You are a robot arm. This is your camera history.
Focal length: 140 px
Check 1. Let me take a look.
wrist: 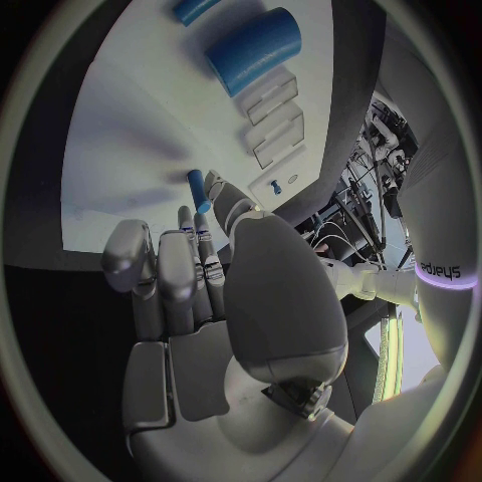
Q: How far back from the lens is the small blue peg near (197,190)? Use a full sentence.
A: The small blue peg near (197,190) is at a depth of 12.9 cm.
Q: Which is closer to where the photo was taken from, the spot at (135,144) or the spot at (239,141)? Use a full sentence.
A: Out of the spot at (135,144) and the spot at (239,141), closest to the camera is the spot at (135,144).
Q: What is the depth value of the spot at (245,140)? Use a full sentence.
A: The distance from the camera to the spot at (245,140) is 13.9 cm.
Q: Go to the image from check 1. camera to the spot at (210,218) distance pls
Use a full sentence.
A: The camera is separated from the spot at (210,218) by 25.0 cm.
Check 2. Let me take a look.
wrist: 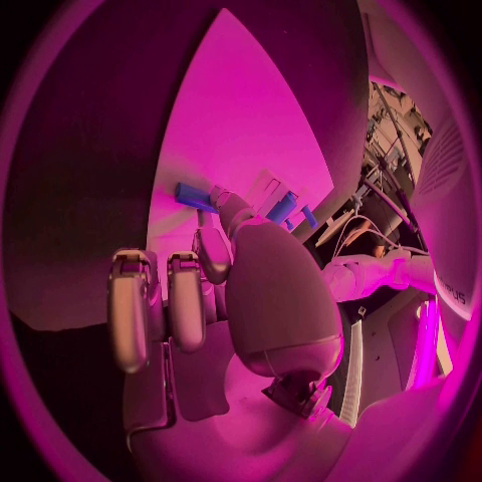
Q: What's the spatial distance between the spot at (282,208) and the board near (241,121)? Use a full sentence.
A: Measured in 3D, the distance from the spot at (282,208) to the board near (241,121) is 11.0 cm.
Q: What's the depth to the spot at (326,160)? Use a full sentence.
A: In this image, the depth of the spot at (326,160) is roughly 19.3 cm.
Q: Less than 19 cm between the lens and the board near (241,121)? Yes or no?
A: yes
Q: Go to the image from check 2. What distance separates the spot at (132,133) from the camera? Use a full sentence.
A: The depth of the spot at (132,133) is 6.1 cm.
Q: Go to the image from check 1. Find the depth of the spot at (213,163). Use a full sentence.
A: The spot at (213,163) has a depth from the camera of 14.9 cm.
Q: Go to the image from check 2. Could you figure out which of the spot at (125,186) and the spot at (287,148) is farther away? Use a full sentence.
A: Comparing the spot at (125,186) with the spot at (287,148), the object at greater depth is the spot at (287,148).
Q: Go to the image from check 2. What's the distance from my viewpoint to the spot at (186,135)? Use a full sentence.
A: The camera sees the spot at (186,135) at a depth of 8.1 cm.
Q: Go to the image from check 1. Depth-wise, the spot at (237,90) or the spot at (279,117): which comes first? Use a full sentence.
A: From the camera's viewpoint, the closer of the spot at (237,90) and the spot at (279,117) is the spot at (237,90).
